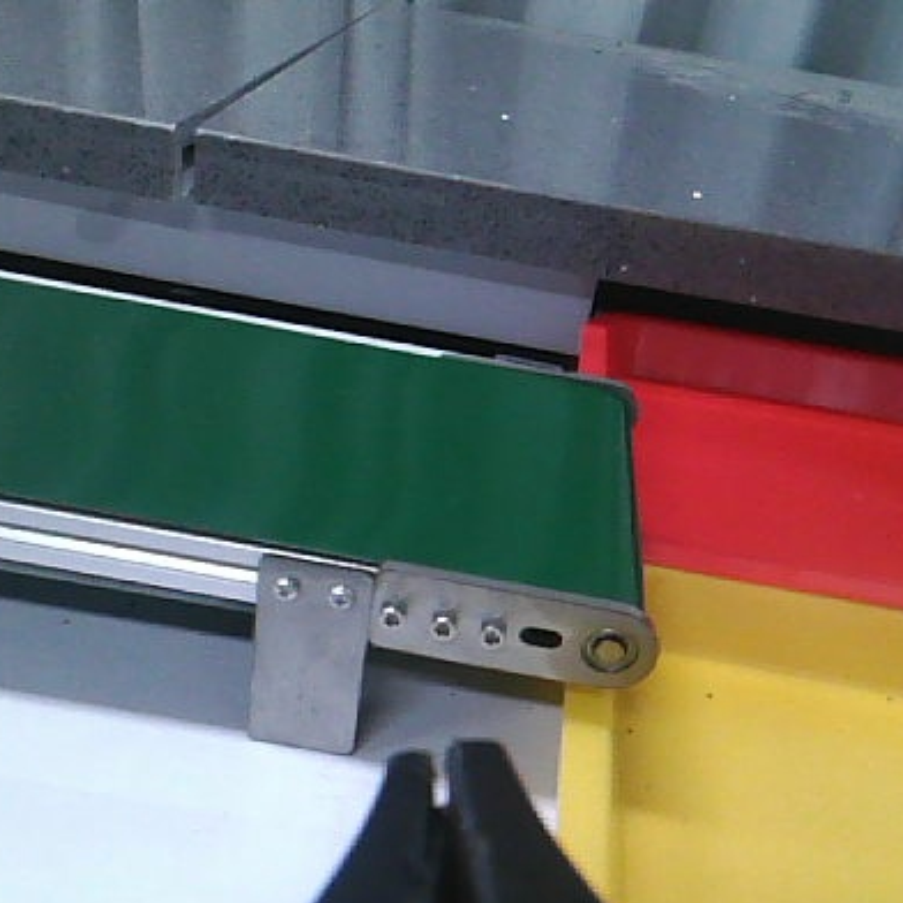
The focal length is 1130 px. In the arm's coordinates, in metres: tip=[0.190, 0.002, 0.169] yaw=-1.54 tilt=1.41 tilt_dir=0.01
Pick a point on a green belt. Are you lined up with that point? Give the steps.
Green belt: at (167, 427)
Where the gripper would land if lowered vertically: below the image
Error right in the image ~ -0.083 m
Error up in the image ~ 0.250 m
Image right, in the arm's axes = (cos(yaw), sin(yaw)) = (cos(-1.54), sin(-1.54)) = (0.031, -1.000)
Image up, in the arm's axes = (-sin(yaw), cos(yaw)) = (1.000, 0.031)
Move = error right * image right + error up * image up = -0.083 * (0.031, -1.000) + 0.250 * (1.000, 0.031) = (0.247, 0.091) m
Goal = tip + move = (0.190, 0.002) + (0.247, 0.091) = (0.437, 0.093) m
Distance to move = sqrt(0.247**2 + 0.091**2) = 0.263 m
Lined up (within 0.02 m)? 0.263 >= 0.02, so no
